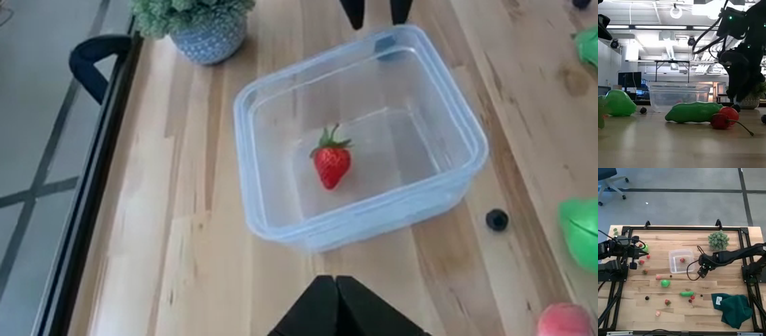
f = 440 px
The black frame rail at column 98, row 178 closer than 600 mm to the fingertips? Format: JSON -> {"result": true}
